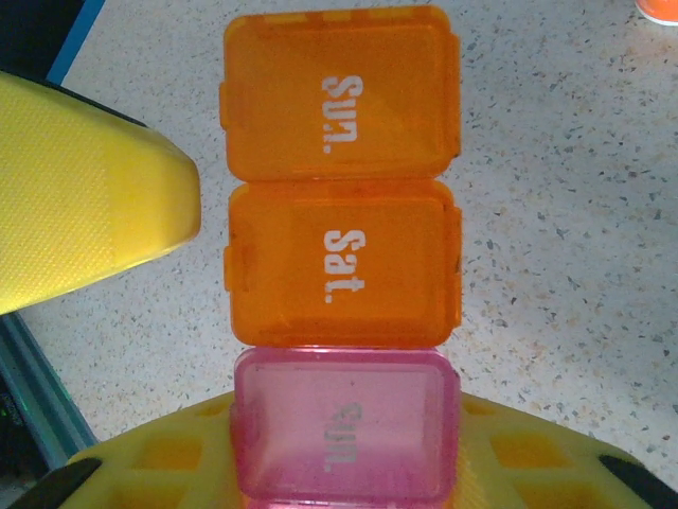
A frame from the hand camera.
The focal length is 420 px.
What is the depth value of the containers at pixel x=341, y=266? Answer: 0.070 m
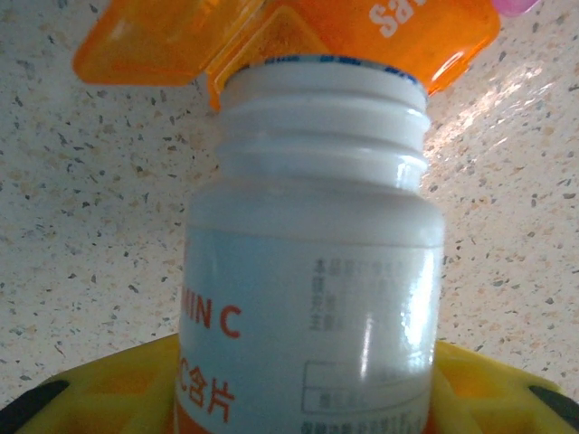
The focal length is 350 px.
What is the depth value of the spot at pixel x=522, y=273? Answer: 0.131 m
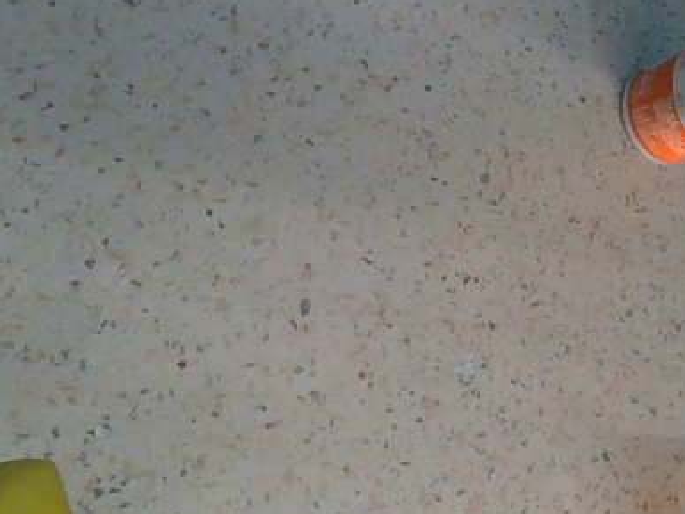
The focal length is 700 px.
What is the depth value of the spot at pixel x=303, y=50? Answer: 0.231 m
